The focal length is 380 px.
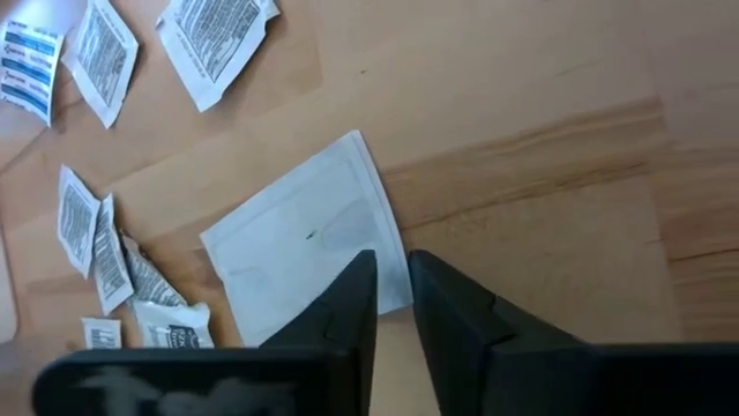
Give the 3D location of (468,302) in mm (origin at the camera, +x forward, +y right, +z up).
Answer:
(74, 20, -19)

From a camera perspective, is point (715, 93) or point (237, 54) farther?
point (237, 54)

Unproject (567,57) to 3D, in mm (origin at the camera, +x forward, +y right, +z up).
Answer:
(81, 43, 32)

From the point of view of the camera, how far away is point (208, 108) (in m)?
0.136

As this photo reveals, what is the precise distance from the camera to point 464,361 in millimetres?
71

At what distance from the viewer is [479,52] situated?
0.295 feet

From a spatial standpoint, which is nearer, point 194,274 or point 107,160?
point 194,274

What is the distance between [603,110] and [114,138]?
0.188 metres

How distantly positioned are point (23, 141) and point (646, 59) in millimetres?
291

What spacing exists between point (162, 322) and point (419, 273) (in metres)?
0.124

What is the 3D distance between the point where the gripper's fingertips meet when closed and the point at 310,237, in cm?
3.2

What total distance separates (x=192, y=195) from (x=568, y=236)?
0.429 ft

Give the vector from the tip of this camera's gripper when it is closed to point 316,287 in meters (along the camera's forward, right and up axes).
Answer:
(0.012, -0.027, -0.007)

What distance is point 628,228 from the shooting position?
7.9 cm

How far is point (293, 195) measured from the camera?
0.122 meters

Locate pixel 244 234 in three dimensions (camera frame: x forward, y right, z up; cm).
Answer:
(13.5, -4.4, -1.0)

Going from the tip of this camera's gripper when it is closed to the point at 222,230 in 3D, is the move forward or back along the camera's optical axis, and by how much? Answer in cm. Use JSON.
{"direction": "forward", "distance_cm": 3.2}

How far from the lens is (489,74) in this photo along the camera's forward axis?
3.52 inches

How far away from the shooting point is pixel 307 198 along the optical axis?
0.392 feet

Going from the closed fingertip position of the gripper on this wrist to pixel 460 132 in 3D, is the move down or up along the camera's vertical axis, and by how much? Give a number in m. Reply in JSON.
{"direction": "up", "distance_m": 0.037}

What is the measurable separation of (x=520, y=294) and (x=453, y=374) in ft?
0.090

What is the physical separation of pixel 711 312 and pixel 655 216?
0.021m

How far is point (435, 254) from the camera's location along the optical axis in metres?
0.101

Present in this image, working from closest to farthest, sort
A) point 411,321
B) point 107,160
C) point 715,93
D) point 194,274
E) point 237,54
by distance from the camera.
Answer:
point 715,93 → point 411,321 → point 237,54 → point 194,274 → point 107,160

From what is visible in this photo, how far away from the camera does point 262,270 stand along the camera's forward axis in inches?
5.21

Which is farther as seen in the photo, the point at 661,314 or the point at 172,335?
the point at 172,335

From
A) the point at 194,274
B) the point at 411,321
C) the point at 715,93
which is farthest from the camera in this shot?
the point at 194,274
